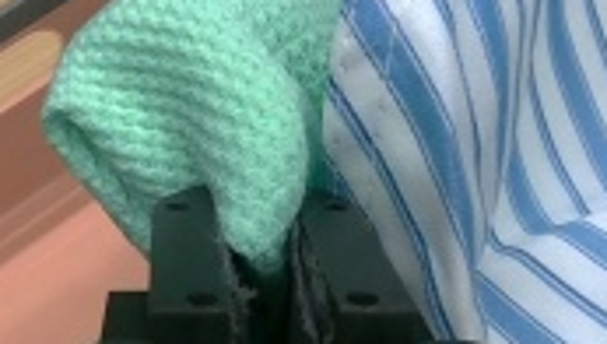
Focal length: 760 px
the spot at (243, 33) depth estimate	10.1 cm
d(the green waffle-weave cloth located at (208, 54), the spot at (243, 33))	0.6 cm
dist the spot at (398, 8) to the spot at (250, 40)	2.0 cm
the green waffle-weave cloth located at (208, 54) depth value	9.9 cm
depth reading for the spot at (398, 8)	10.5 cm
the spot at (264, 279)–the spot at (250, 198) distance	1.1 cm
depth of the spot at (321, 114)	10.5 cm
